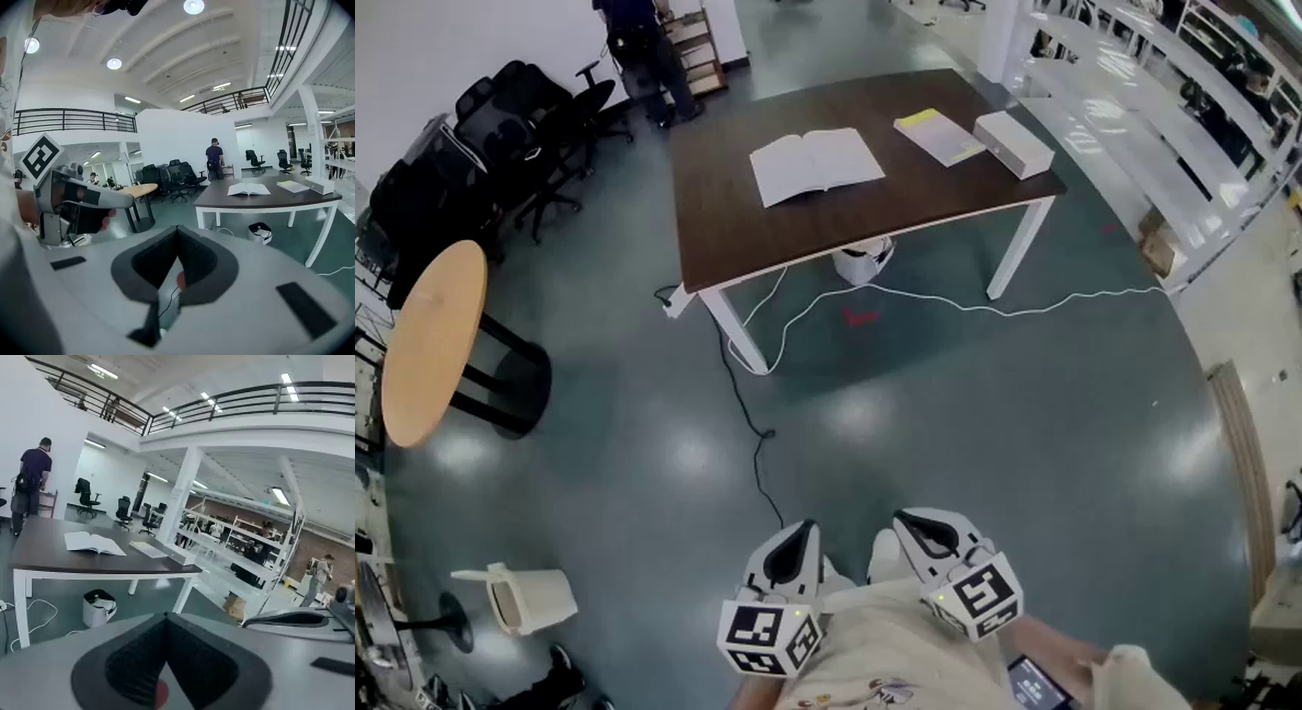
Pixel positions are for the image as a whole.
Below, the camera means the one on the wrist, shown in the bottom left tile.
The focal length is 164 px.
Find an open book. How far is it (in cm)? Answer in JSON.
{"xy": [94, 545], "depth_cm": 98.5}
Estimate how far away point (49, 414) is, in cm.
224.0
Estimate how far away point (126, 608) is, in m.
1.666
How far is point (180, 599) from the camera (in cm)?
134.8
